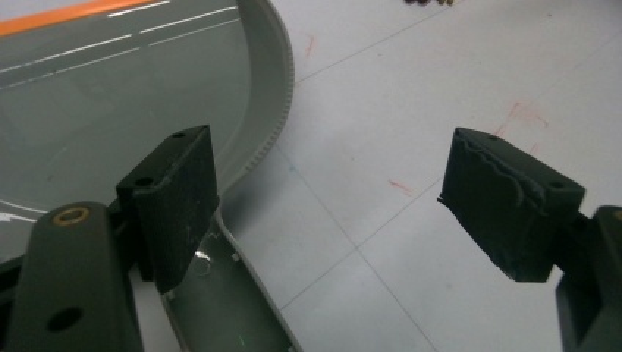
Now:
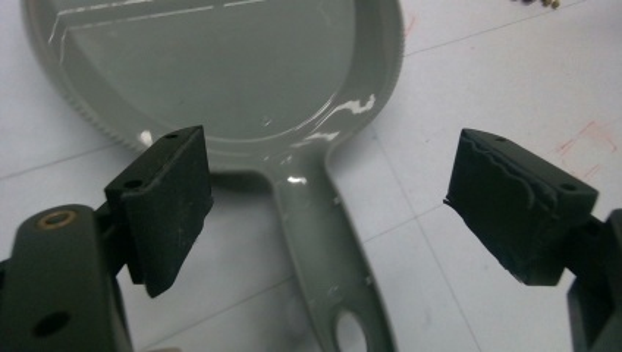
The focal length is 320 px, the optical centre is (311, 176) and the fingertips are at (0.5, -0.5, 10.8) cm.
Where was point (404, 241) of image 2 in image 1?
[348, 279]
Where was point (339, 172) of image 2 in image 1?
[251, 219]
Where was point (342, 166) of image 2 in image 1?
[257, 210]
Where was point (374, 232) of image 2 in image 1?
[311, 278]
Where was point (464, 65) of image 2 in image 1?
[375, 73]
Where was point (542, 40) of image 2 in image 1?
[447, 35]
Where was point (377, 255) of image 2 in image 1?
[319, 306]
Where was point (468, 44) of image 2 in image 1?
[375, 52]
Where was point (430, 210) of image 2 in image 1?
[371, 236]
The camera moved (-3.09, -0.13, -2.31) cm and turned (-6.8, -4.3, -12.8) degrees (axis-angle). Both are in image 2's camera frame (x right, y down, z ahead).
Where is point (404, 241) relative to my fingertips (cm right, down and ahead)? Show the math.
Match in image 1: (348, 279)
Lens distortion: small
With the camera's turn undone = (348, 279) rotated by (6.8, 4.3, 12.8) degrees = (352, 247)
Parallax in x = 352 - 404 = -52 px
Pixels from centre = 352 - 311 = 41 px
Depth = (focal length * move right - pixels from centre * move ahead) / parallax = (320 * (-3.09) - 41 * (-2.31)) / (-52) = (-988.8 - (-94.71)) / (-52) = -894.09 / (-52) = 17.2 cm
Right of the camera = (x - centre x) * depth / focal length = (404 - 311) * 17.2 / 320 = 5.0 cm
Down from the camera = (y - centre y) * depth / focal length = (241 - 176) * 17.2 / 320 = 3.5 cm
From the fingertips = (right, down, depth) - fingertips = (5.0, 3.5, 17.2) - (0.5, -0.5, 10.8) = (4.5, 4.0, 6.4) cm
If I closed now, would that point be between the fingertips? no
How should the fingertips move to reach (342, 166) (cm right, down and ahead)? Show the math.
Match in image 1: (257, 210)
Lens distortion: small
With the camera's turn undone = (257, 210) rotated by (6.8, 4.3, 12.8) degrees = (280, 162)
Parallax in x = 280 - 342 = -62 px
Pixels from centre = 280 - 311 = -31 px
Depth = (focal length * move right - pixels from centre * move ahead) / parallax = (320 * (-3.09) - (-31) * (-2.31)) / (-62) = (-988.8 - 71.61) / (-62) = -1060.41 / (-62) = 17.1 cm
Right of the camera = (x - centre x) * depth / focal length = (342 - 311) * 17.1 / 320 = 1.7 cm
Down from the camera = (y - centre y) * depth / focal length = (166 - 176) * 17.1 / 320 = -0.5 cm
From the fingertips = (right, down, depth) - fingertips = (1.7, -0.5, 17.1) - (0.5, -0.5, 10.8) = (1.2, 0.0, 6.3) cm
If I closed now, would that point be between the fingertips? no
